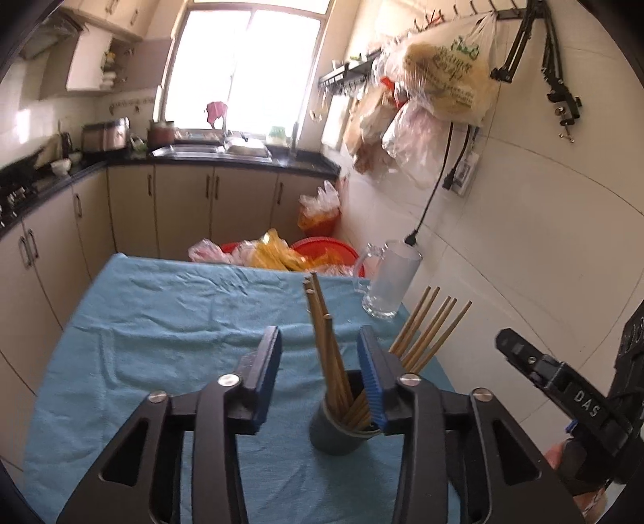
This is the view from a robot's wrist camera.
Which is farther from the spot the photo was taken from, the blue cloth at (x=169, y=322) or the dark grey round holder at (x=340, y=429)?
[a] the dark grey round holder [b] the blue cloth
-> b
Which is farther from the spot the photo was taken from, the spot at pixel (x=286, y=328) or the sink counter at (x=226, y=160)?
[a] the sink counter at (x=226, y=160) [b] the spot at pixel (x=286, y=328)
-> a
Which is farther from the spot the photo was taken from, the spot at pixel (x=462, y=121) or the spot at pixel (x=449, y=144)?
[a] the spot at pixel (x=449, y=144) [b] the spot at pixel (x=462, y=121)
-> a
